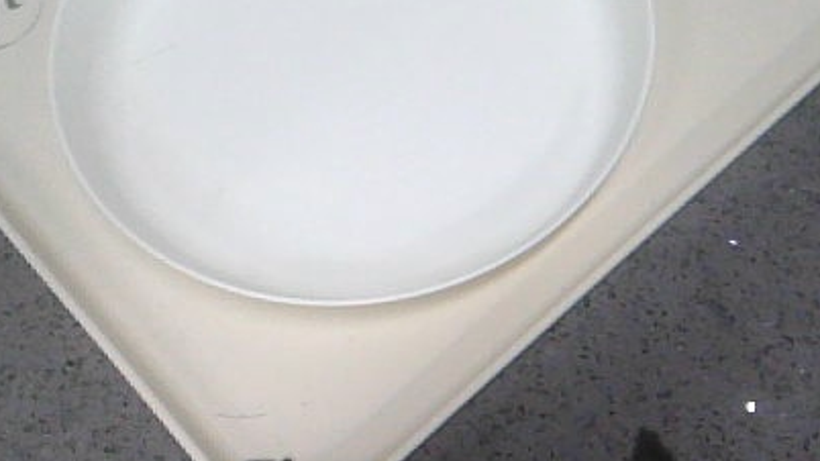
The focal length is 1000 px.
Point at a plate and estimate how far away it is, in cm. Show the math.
Pixel: (343, 84)
Endpoints: (52, 82), (647, 82)
Size in pixels = 647 − 52 = 595 px
True size ≈ 18.0 cm
Distance from the camera = focal length × true size ÷ size in pixels = 1000 × 18.0 ÷ 595 = 30.3 cm
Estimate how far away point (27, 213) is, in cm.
30.8
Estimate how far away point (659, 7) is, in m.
0.330
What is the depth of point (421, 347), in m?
0.287
